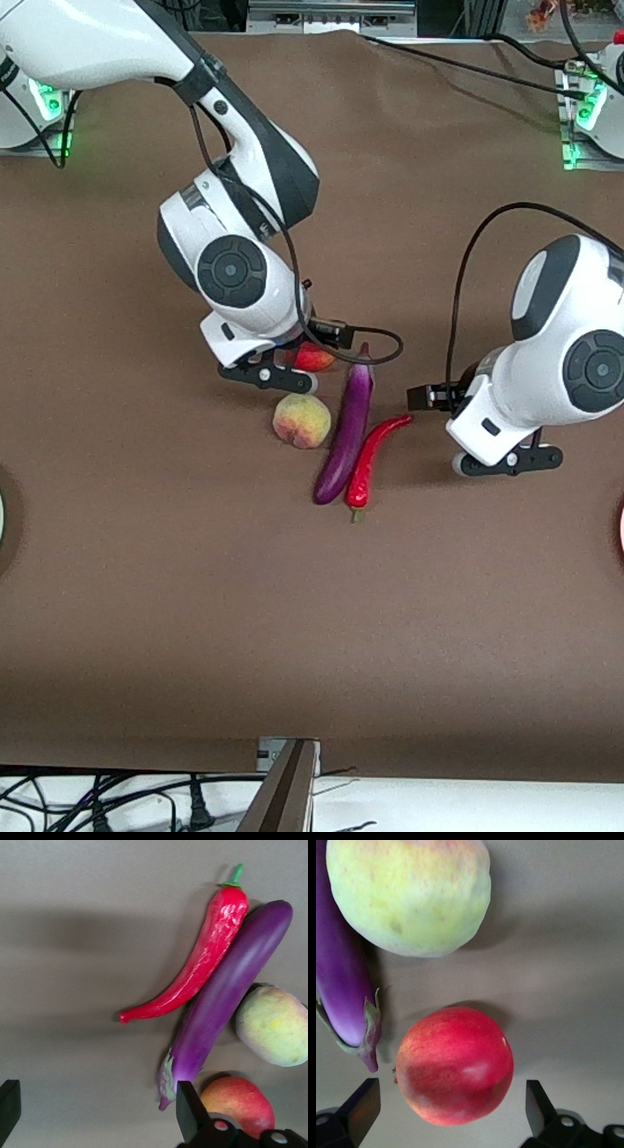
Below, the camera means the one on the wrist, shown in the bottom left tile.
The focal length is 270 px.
Is the target, the chili at 190,965, left or right of where the fingers are?
Answer:
For the chili at 190,965, it's right.
Approach-axis distance from fingertips to the chili at 190,965, please. Give it in mm. Roughly is fine.
Answer:
87mm more.
Teleop check: in the wrist view, should I jog up or down to line up with the chili at 190,965, and how far in mm? Roughly is fine.
Answer:
73mm up.
